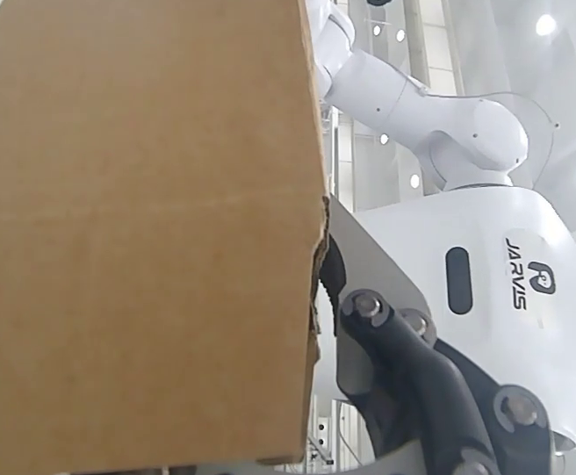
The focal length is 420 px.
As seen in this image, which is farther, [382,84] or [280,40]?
[382,84]

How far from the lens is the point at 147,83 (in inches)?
3.17

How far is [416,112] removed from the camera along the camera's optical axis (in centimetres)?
56.6

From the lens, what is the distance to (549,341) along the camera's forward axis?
390 mm

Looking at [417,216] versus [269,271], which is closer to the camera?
[269,271]

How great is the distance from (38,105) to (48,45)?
0.063 ft

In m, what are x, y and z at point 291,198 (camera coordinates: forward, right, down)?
(0.067, 0.001, -0.006)

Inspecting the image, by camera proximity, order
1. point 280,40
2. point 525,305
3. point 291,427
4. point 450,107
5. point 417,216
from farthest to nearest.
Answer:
point 450,107 > point 417,216 > point 525,305 > point 280,40 > point 291,427

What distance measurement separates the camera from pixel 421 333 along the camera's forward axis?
3.50 inches

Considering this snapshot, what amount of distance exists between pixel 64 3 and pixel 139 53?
30mm

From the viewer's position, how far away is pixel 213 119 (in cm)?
7.5

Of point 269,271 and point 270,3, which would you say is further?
point 270,3

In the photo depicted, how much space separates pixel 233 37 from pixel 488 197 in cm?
45.3

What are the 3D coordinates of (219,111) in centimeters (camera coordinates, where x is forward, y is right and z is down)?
(7.7, -1.3, -2.3)

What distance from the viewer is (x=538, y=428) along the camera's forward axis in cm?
7.1

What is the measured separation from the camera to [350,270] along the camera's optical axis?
0.099 meters

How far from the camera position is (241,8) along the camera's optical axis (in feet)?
0.308

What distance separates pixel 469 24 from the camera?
5225 mm

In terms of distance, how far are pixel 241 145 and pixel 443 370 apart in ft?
0.180

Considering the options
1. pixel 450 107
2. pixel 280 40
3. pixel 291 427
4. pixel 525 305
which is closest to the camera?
pixel 291 427

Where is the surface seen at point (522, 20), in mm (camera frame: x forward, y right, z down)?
(4737, 2905, -2672)

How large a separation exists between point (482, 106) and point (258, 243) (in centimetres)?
59.4

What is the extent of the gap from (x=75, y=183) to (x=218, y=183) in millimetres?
23
